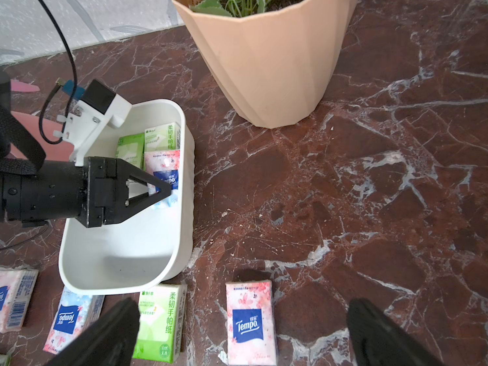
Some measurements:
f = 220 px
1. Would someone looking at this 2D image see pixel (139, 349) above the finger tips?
No
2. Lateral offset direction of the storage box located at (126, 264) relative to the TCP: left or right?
Left
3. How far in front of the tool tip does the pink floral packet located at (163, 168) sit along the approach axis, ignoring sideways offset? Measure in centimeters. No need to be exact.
22 cm
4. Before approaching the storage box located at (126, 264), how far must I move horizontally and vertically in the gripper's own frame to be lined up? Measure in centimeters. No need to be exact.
17 cm to the left, 16 cm down
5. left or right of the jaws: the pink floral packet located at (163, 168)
Left
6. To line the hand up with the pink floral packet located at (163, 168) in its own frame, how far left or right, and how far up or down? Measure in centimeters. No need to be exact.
11 cm to the left, 4 cm down
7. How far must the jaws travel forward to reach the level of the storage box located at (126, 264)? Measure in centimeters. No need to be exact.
17 cm
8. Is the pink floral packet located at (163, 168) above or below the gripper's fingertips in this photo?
Above
